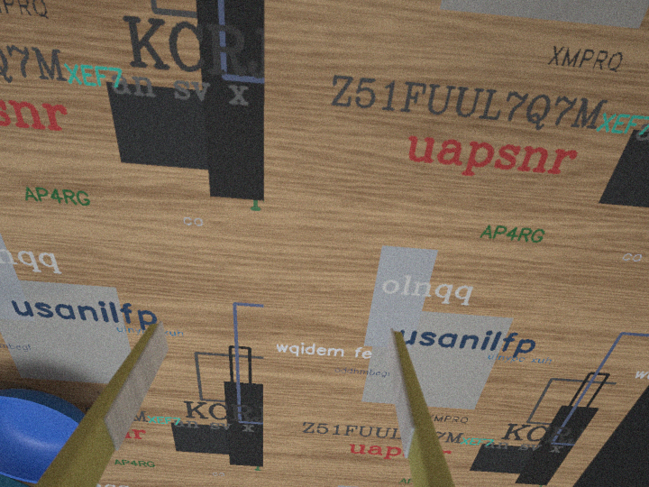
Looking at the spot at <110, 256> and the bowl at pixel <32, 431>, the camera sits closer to the spot at <110, 256>.
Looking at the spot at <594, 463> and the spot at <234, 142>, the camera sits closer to the spot at <234, 142>.
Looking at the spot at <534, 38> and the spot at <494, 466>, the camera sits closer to the spot at <534, 38>.
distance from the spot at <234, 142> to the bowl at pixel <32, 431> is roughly 10 inches
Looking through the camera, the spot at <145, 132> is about 6 inches away.
